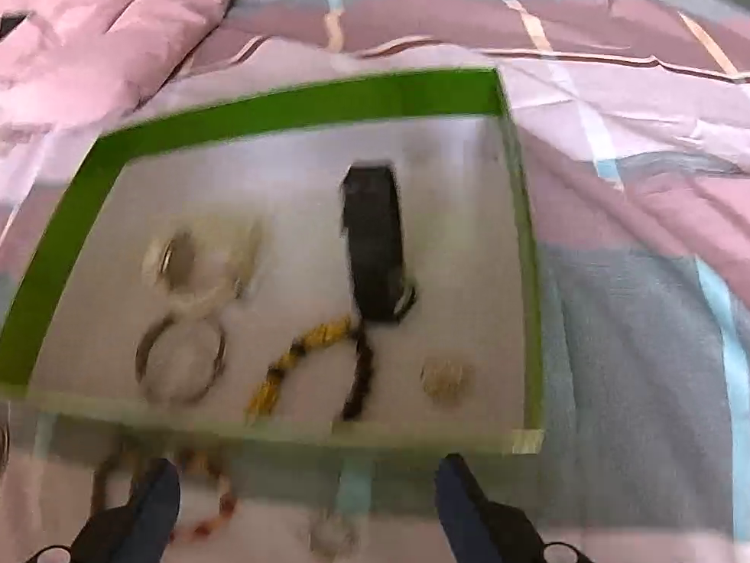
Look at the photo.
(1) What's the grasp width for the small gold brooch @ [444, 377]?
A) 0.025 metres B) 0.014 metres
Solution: A
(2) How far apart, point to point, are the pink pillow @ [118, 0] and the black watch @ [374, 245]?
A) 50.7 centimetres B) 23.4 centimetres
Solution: A
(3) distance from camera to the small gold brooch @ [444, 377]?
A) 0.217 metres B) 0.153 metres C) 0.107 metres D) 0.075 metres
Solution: A
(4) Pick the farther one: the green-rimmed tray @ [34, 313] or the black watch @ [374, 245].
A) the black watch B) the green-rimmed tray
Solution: B
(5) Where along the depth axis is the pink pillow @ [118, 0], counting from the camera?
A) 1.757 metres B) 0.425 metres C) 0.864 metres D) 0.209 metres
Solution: B
